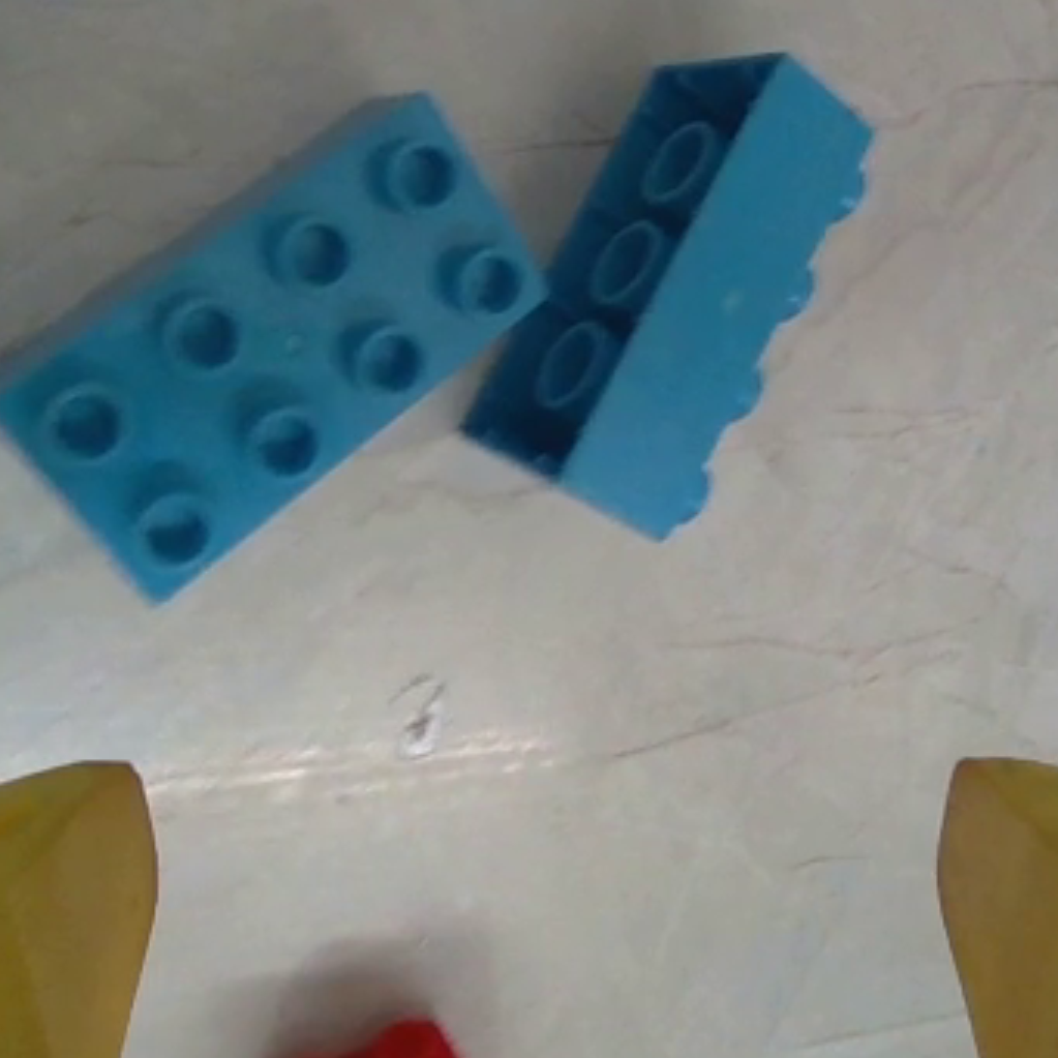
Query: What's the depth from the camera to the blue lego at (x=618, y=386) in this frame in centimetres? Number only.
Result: 15.3
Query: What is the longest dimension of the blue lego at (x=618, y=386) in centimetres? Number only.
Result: 6.3
